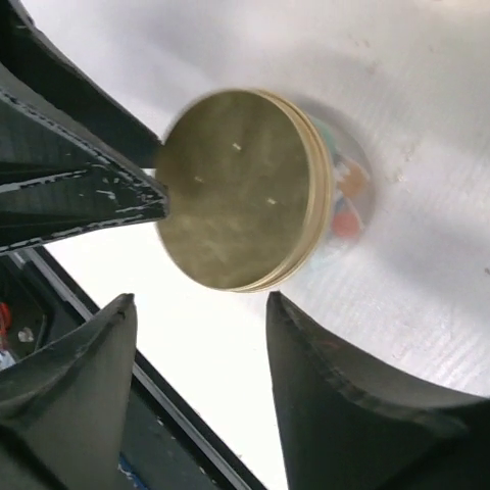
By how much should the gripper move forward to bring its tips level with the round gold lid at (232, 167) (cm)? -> 5.4
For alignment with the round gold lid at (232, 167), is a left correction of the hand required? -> No.
